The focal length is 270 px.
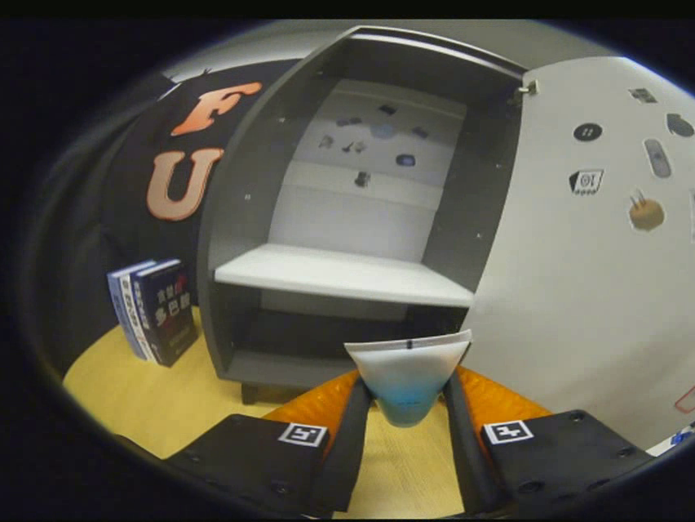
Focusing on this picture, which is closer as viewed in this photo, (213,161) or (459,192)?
(459,192)

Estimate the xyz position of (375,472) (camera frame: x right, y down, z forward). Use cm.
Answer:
(1.9, 40.8, 31.5)

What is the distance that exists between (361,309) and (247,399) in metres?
0.429

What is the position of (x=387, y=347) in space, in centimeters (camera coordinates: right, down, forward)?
(1.5, 3.9, 9.9)

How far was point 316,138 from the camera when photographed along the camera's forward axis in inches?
26.13

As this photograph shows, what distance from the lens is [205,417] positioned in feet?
1.236

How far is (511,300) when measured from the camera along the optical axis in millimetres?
322

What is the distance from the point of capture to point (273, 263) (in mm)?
453

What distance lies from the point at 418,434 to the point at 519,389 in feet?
0.887

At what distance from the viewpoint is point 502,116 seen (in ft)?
1.319

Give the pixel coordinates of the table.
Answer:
(124, 393)

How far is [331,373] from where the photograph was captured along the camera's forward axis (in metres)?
0.459

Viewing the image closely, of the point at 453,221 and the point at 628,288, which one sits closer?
the point at 628,288

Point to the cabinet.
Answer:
[245, 180]

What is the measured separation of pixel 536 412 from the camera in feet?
0.227

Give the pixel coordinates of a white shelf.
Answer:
(344, 274)

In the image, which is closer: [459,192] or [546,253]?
[546,253]

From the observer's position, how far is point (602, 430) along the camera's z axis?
0.038 m

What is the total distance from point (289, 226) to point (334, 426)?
66.7 cm

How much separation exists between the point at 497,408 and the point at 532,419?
0.020 meters
